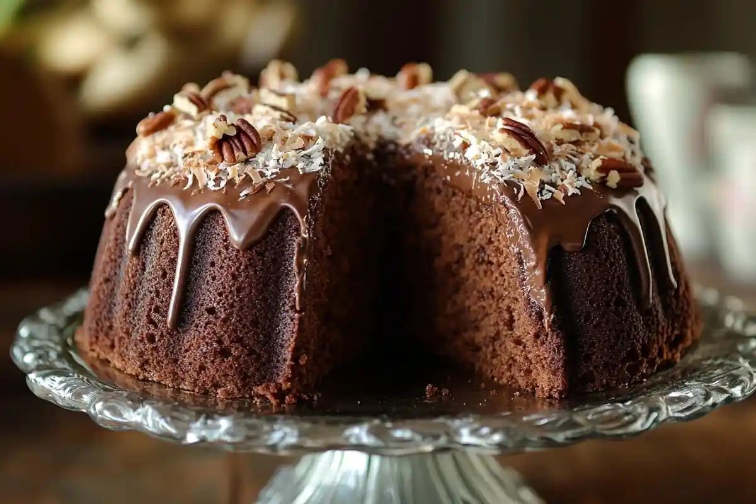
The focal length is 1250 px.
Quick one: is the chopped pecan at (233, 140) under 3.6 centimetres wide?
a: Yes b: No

a

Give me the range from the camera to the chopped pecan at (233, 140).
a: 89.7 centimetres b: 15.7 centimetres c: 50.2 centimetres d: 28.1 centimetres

c

